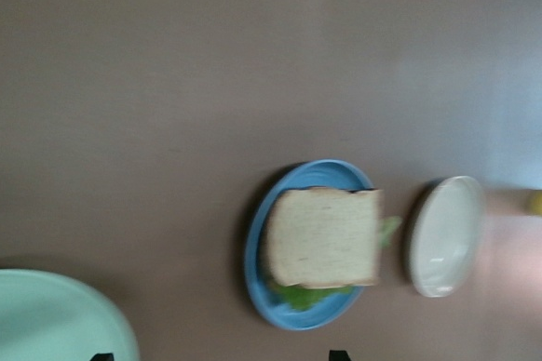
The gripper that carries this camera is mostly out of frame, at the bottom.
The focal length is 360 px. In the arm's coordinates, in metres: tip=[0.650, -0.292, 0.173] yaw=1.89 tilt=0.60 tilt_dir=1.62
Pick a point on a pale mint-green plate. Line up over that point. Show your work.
Pale mint-green plate: pixel (25, 328)
Going straight down, the gripper lands at: (119, 255)
Offset right in the image ≈ -0.078 m
Offset up in the image ≈ -0.041 m
Image right, in the arm's axes = (cos(yaw), sin(yaw)) = (cos(1.89), sin(1.89)) = (-0.314, 0.949)
Image up, in the arm's axes = (-sin(yaw), cos(yaw)) = (-0.949, -0.314)
Move = offset right · image right + offset up · image up = -0.078 · (-0.314, 0.949) + (-0.041) · (-0.949, -0.314) = (0.063, -0.061) m
New position = tip + move = (0.650, -0.292) + (0.063, -0.061) = (0.713, -0.353) m
Distance to move = √(0.063² + (-0.061)²) = 0.088 m
Lined up to begin with (within 0.02 m)? 0.088 ≥ 0.02, so no
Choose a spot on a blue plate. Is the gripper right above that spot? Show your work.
Blue plate: pixel (328, 172)
Going straight down, the gripper lands at: (119, 255)
Offset right in the image ≈ 0.236 m
Offset up in the image ≈ 0.056 m
Image right, in the arm's axes = (cos(yaw), sin(yaw)) = (cos(1.89), sin(1.89)) = (-0.314, 0.949)
Image up, in the arm's axes = (-sin(yaw), cos(yaw)) = (-0.949, -0.314)
Move = offset right · image right + offset up · image up = 0.236 · (-0.314, 0.949) + 0.056 · (-0.949, -0.314) = (-0.127, 0.206) m
New position = tip + move = (0.650, -0.292) + (-0.127, 0.206) = (0.523, -0.086) m
Distance to move = √((-0.127)² + 0.206²) = 0.242 m
Lined up (within 0.02 m)? 0.242 ≥ 0.02, so no
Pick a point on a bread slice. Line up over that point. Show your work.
Bread slice: pixel (321, 233)
Going straight down, the gripper lands at: (119, 255)
Offset right in the image ≈ 0.205 m
Offset up in the image ≈ -0.005 m, after correcting for the viewing angle (in raw pixels, the point is above the landing spot)
Image right, in the arm's axes = (cos(yaw), sin(yaw)) = (cos(1.89), sin(1.89)) = (-0.314, 0.949)
Image up, in the arm's axes = (-sin(yaw), cos(yaw)) = (-0.949, -0.314)
Move = offset right · image right + offset up · image up = 0.205 · (-0.314, 0.949) + (-0.005) · (-0.949, -0.314) = (-0.060, 0.196) m
New position = tip + move = (0.650, -0.292) + (-0.060, 0.196) = (0.590, -0.096) m
Distance to move = √((-0.060)² + 0.196²) = 0.205 m
Lined up to begin with (within 0.02 m)? 0.205 ≥ 0.02, so no
